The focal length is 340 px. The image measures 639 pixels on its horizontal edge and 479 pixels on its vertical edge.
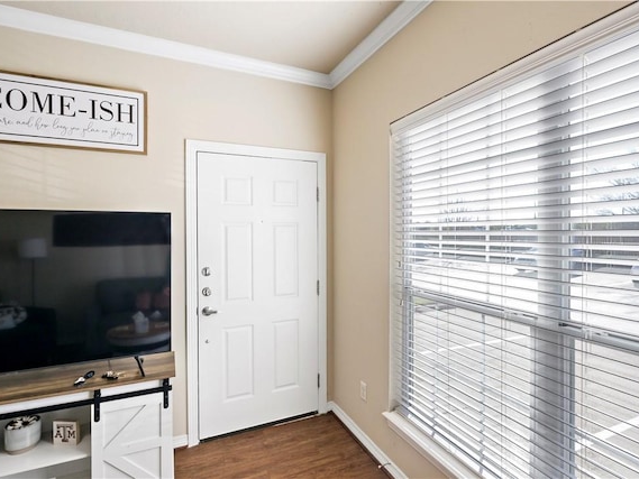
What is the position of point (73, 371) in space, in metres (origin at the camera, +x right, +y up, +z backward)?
(-1.33, -0.72, -1.89)

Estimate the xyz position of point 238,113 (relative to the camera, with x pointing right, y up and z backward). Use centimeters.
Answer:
(-59, 92, -253)

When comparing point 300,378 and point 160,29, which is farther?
point 300,378

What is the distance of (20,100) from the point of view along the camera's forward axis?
6.65 ft

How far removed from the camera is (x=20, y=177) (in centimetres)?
204

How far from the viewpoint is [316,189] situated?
109 inches

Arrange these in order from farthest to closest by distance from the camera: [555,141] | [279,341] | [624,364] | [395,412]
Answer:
1. [279,341]
2. [395,412]
3. [555,141]
4. [624,364]

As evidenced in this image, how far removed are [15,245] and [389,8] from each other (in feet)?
7.61

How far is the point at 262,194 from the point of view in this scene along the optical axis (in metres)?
2.59

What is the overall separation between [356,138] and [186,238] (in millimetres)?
1375

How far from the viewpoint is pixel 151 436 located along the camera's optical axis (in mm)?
1835

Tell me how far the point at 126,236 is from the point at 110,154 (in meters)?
0.64

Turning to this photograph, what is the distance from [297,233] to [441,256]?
1.28 metres

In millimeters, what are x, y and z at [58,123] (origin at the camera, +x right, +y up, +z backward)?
(-1572, 699, -2106)

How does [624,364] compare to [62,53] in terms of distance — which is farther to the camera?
[62,53]

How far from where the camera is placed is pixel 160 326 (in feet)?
6.64

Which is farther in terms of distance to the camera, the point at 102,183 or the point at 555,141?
the point at 102,183

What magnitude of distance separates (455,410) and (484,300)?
1.87 feet

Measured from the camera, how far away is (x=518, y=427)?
1348 mm

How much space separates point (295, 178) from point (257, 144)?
384mm

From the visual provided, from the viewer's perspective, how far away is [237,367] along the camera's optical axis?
252cm

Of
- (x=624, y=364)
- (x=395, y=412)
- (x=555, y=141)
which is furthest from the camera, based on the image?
(x=395, y=412)

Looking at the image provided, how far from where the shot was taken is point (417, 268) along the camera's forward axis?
1.87 meters
